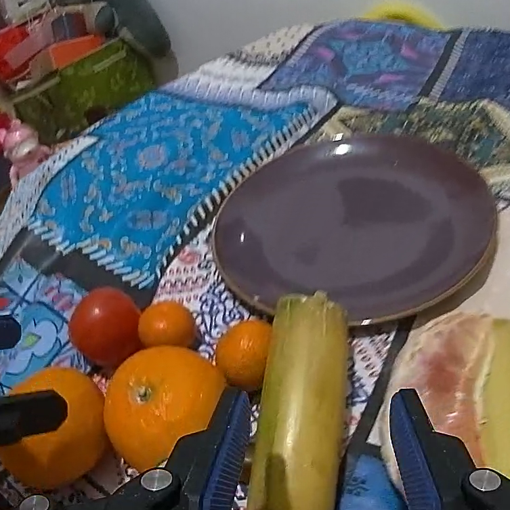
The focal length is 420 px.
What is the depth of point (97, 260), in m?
0.301
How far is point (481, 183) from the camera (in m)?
0.268
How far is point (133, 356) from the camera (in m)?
0.182
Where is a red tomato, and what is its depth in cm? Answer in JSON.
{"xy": [104, 320], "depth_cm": 21.7}
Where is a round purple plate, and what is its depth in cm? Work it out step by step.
Location: (375, 222)
Opposite edges: (213, 248), (496, 214)
Apparent size = √((496 − 213)² + (248 − 214)²) = 285 px
Physical size ≈ 18.8 cm
Depth = focal length × physical size ÷ apparent size = 420 × 18.8 ÷ 285 = 27.7 cm
